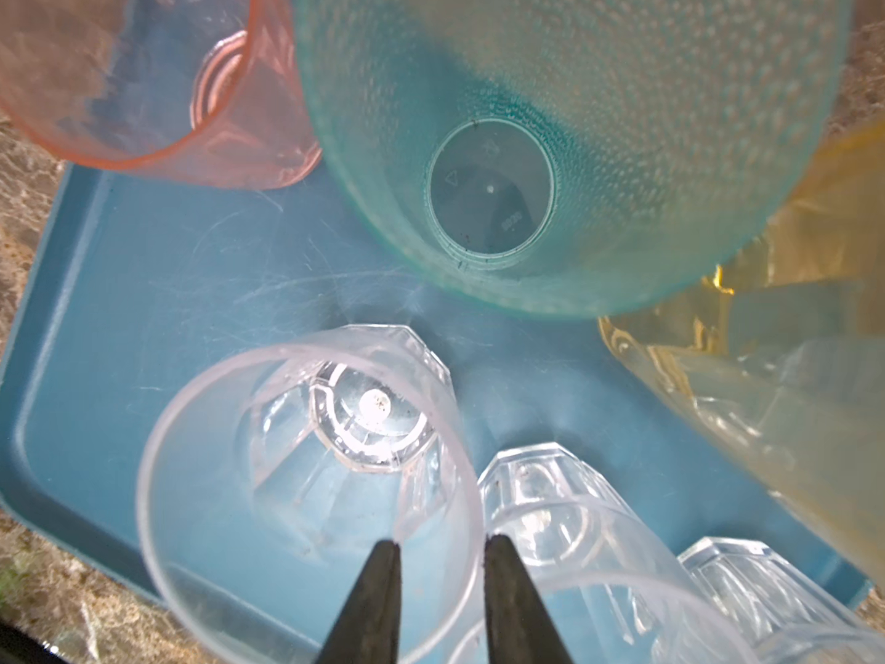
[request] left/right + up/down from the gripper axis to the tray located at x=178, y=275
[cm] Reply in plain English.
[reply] The sideways and vertical offset from the gripper's axis to the tray located at x=178, y=275 is 11.6 cm left and 2.3 cm up.
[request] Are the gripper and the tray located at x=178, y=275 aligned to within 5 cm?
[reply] no
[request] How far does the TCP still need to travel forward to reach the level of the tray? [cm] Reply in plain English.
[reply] The approach-axis offset between the TCP and the tray is 11.3 cm.
